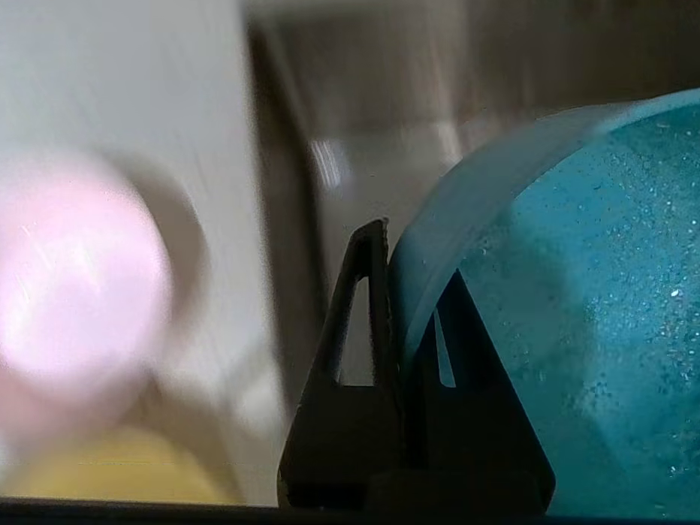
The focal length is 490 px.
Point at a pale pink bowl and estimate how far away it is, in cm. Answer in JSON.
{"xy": [40, 294], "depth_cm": 24.8}
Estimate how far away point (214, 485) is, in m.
0.225
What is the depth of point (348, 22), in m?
0.361
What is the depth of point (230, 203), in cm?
25.9
